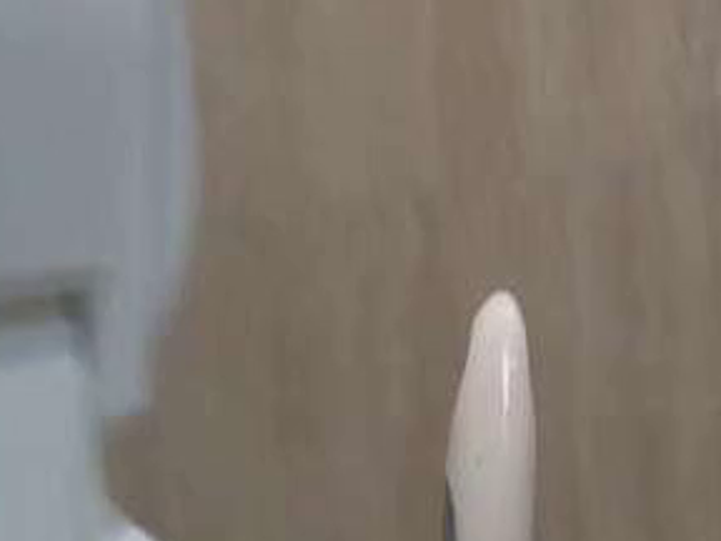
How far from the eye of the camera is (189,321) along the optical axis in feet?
2.100

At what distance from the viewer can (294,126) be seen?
0.600 m

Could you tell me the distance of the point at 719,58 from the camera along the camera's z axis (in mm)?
473

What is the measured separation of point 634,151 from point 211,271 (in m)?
0.318

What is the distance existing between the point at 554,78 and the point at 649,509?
0.706ft

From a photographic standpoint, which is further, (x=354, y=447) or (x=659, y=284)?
(x=354, y=447)

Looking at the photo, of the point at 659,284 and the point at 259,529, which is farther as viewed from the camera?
the point at 259,529

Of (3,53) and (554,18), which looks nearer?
(3,53)

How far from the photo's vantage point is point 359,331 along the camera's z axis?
0.580 m

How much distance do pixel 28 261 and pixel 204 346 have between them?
382 millimetres

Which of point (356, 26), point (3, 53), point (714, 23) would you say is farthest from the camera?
point (356, 26)

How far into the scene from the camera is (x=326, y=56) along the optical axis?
58.9 cm

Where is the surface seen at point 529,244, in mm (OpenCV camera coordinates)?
(109, -12, 526)

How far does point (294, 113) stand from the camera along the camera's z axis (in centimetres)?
60.0

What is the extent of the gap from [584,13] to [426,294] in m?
0.170

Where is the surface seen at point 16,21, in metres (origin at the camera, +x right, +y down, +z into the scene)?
(-0.095, -0.051, 0.242)

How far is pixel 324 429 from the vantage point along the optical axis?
59.3 centimetres

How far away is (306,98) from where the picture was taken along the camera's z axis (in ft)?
1.955

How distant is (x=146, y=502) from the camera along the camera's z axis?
0.658 metres

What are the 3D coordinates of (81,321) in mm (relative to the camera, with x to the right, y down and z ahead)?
(-95, 14, 287)

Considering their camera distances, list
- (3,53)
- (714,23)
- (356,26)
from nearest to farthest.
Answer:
(3,53), (714,23), (356,26)

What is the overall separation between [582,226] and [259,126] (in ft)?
0.799

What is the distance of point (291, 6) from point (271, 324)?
171mm
